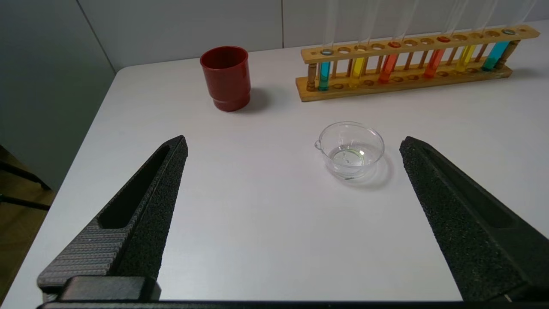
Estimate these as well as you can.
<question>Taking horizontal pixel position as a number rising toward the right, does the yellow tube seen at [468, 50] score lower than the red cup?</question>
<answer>no</answer>
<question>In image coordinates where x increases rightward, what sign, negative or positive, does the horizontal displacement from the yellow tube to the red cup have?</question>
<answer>negative</answer>
